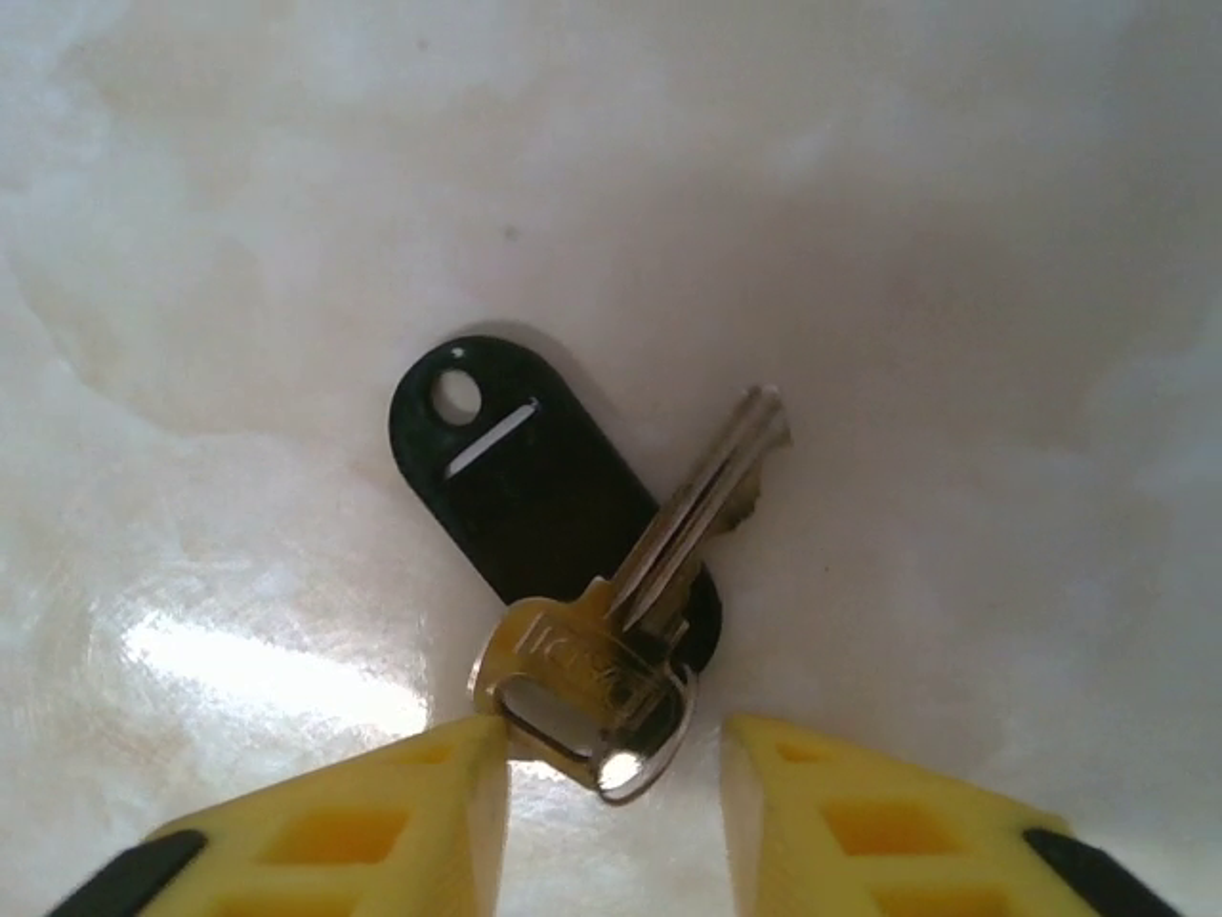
How long does the black tag at column 524, row 482 measure from end to end?
Answer: 1.2 inches.
Before I do anything, I need to know how wide the black tag at column 524, row 482 is.
Answer: 0.9 inches.
Camera-to-key at column 587, row 686 range?
Answer: 3.4 inches.
camera to the black tag at column 524, row 482 distance pls
Answer: 3.4 inches.
